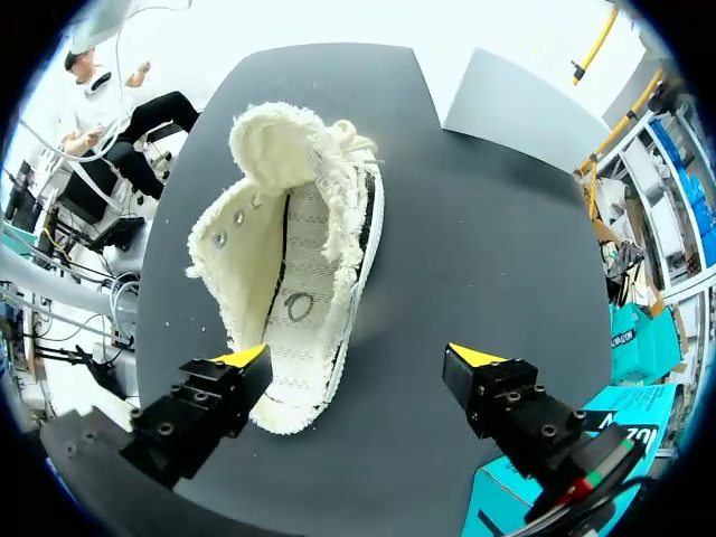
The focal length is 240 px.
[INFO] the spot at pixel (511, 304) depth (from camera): 20.6 cm.
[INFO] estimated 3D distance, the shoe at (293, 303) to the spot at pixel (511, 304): 21.3 cm.
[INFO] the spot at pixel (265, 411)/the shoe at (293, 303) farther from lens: The shoe at (293, 303).
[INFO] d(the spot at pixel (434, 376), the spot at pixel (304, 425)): 11.7 cm.
